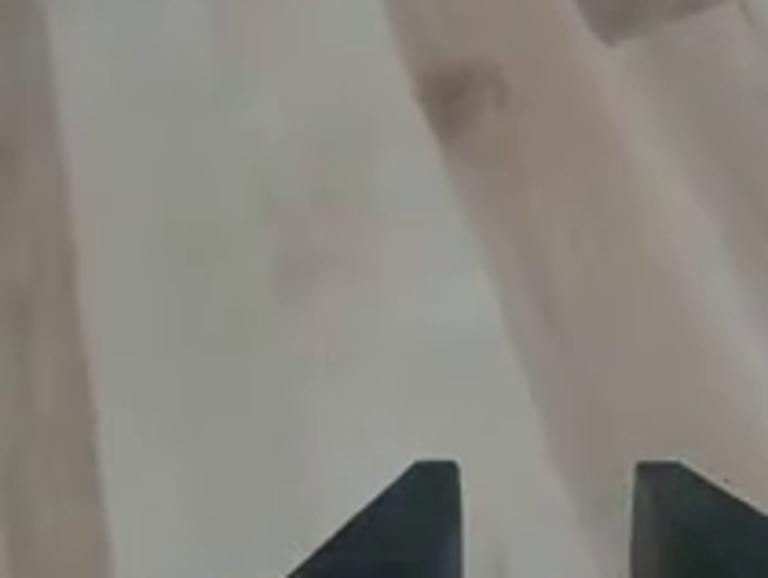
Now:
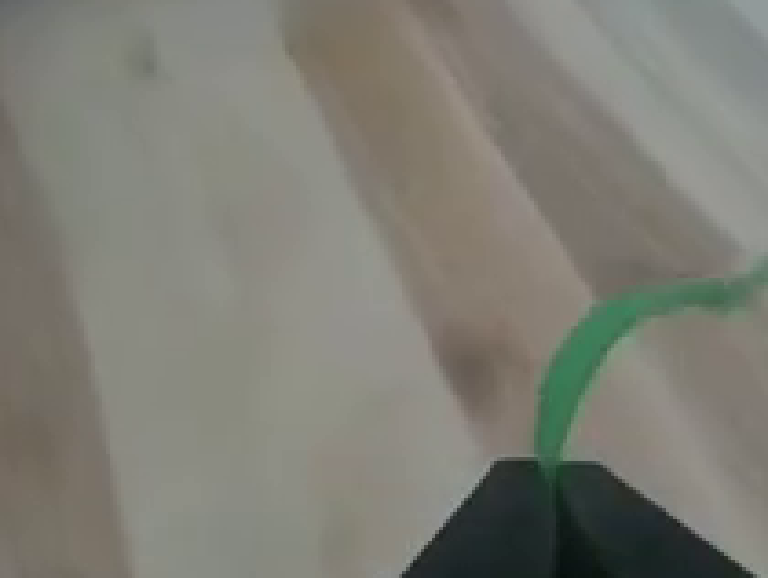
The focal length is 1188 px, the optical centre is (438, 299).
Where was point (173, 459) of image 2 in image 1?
[133, 189]
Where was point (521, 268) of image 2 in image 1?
[519, 2]
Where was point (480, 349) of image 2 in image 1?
[463, 79]
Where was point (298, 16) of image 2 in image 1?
out of view
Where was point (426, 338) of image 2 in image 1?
[408, 72]
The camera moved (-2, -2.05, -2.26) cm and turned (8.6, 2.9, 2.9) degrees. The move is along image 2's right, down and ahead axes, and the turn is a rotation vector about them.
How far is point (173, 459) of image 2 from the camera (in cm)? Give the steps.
Same point in image 1: (133, 189)
Lens distortion: small
Without the rotation = (133, 189) rotated by (-8.6, -2.9, -2.9) degrees = (68, 385)
Parallax in x = 68 - 173 = -105 px
Pixels from centre = 68 - 438 = -370 px
Depth = (focal length × move right - pixels from centre × move ahead) / parallax = (1188 × (-2) - (-370) × (-2.26)) / (-105) = (-2376 - 836.2) / (-105) = -3212.2 / (-105) = 30.6 cm
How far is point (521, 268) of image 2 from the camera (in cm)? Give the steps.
Same point in image 1: (519, 2)
Lens distortion: small
Without the rotation = (519, 2) rotated by (-8.6, -2.9, -2.9) degrees = (447, 184)
Parallax in y = 184 - 268 = -84 px
Pixels from centre = 184 - 299 = -115 px
Depth = (focal length × move down - pixels from centre × move ahead) / parallax = (1188 × (-2.05) - (-115) × (-2.26)) / (-84) = (-2435.4 - 259.9) / (-84) = -2695.3 / (-84) = 32.1 cm
